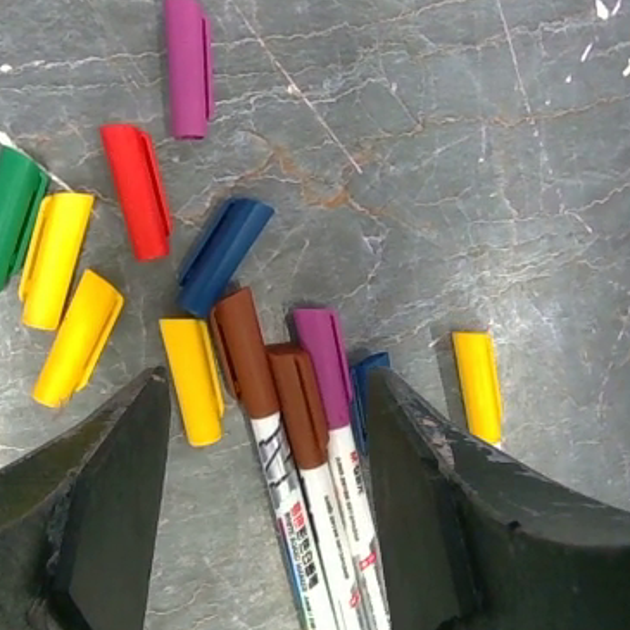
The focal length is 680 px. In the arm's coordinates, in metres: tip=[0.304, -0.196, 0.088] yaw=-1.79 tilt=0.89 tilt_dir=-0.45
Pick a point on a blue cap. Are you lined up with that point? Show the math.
Blue cap: at (237, 223)
Spot straight below the gripper: (212, 354)
Offset right in the image ≈ 0.007 m
Offset up in the image ≈ 0.041 m
Image right, in the arm's axes = (cos(yaw), sin(yaw)) = (cos(-1.79), sin(-1.79)) = (-0.217, -0.976)
Image up, in the arm's axes = (-sin(yaw), cos(yaw)) = (0.976, -0.217)
Move = offset right × image right + offset up × image up = 0.007 × (-0.217, -0.976) + 0.041 × (0.976, -0.217) = (0.038, -0.016) m
Target = tip + move = (0.304, -0.196) + (0.038, -0.016) = (0.342, -0.212) m
Length of the move = √(0.038² + (-0.016)²) = 0.041 m
Lined up (within 0.02 m)? 0.041 ≥ 0.02, so no
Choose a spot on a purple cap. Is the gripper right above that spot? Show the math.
Purple cap: at (318, 323)
Spot straight below the gripper: (212, 354)
Offset right in the image ≈ 0.034 m
Offset up in the image ≈ 0.009 m
Image right, in the arm's axes = (cos(yaw), sin(yaw)) = (cos(-1.79), sin(-1.79)) = (-0.217, -0.976)
Image up, in the arm's axes = (-sin(yaw), cos(yaw)) = (0.976, -0.217)
Move = offset right × image right + offset up × image up = 0.034 × (-0.217, -0.976) + 0.009 × (0.976, -0.217) = (0.001, -0.035) m
Target = tip + move = (0.304, -0.196) + (0.001, -0.035) = (0.305, -0.231) m
Length of the move = √(0.001² + (-0.035)²) = 0.035 m
Lined up (within 0.02 m)? 0.035 ≥ 0.02, so no
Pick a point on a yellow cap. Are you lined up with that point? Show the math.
Yellow cap: at (187, 340)
Spot straight below the gripper: (212, 354)
Offset right in the image ≈ -0.008 m
Offset up in the image ≈ 0.004 m
Image right, in the arm's axes = (cos(yaw), sin(yaw)) = (cos(-1.79), sin(-1.79)) = (-0.217, -0.976)
Image up, in the arm's axes = (-sin(yaw), cos(yaw)) = (0.976, -0.217)
Move = offset right × image right + offset up × image up = -0.008 × (-0.217, -0.976) + 0.004 × (0.976, -0.217) = (0.006, 0.007) m
Target = tip + move = (0.304, -0.196) + (0.006, 0.007) = (0.310, -0.189) m
Length of the move = √(0.006² + 0.007²) = 0.009 m
Lined up (within 0.02 m)? 0.009 < 0.02, so yes
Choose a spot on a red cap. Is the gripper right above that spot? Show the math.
Red cap: at (130, 149)
Spot straight below the gripper: (212, 354)
Offset right in the image ≈ -0.025 m
Offset up in the image ≈ 0.062 m
Image right, in the arm's axes = (cos(yaw), sin(yaw)) = (cos(-1.79), sin(-1.79)) = (-0.217, -0.976)
Image up, in the arm's axes = (-sin(yaw), cos(yaw)) = (0.976, -0.217)
Move = offset right × image right + offset up × image up = -0.025 × (-0.217, -0.976) + 0.062 × (0.976, -0.217) = (0.066, 0.011) m
Target = tip + move = (0.304, -0.196) + (0.066, 0.011) = (0.370, -0.185) m
Length of the move = √(0.066² + 0.011²) = 0.067 m
Lined up (within 0.02 m)? 0.067 ≥ 0.02, so no
